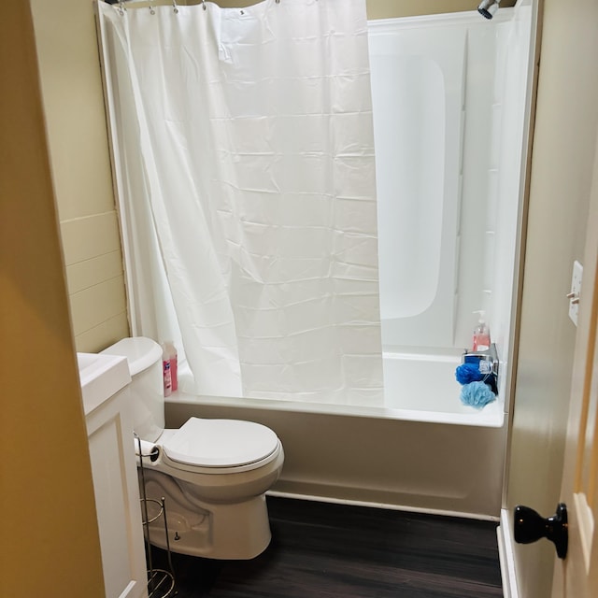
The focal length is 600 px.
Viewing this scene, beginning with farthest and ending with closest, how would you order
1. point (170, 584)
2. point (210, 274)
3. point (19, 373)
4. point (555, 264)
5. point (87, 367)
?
point (210, 274), point (170, 584), point (87, 367), point (555, 264), point (19, 373)

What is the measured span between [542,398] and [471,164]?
167 centimetres

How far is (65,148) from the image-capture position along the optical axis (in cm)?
221

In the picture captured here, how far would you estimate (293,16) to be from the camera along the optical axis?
2.19m

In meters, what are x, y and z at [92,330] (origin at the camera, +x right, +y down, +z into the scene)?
(-0.82, 0.12, 2.36)

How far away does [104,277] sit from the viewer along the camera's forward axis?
245 cm

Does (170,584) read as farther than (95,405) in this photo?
Yes

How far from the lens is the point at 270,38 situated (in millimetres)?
2223

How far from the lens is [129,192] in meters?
2.55

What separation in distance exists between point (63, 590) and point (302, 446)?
1.72m

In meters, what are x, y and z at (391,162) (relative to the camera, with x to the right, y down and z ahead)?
(0.45, -0.67, 2.90)

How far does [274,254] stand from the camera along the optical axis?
2.37 meters

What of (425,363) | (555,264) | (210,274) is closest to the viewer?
(555,264)

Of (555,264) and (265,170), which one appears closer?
(555,264)

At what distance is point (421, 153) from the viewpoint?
2859 millimetres

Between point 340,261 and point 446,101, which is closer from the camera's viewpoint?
point 340,261

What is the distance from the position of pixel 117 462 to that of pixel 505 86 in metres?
2.11

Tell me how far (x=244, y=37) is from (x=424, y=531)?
6.57 feet

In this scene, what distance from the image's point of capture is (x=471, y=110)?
2.75 meters

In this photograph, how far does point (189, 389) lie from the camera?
2.67 metres

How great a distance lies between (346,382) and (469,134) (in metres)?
1.31

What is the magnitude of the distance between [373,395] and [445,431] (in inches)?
12.4

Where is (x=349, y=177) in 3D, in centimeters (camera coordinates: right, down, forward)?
(19, -46, 223)
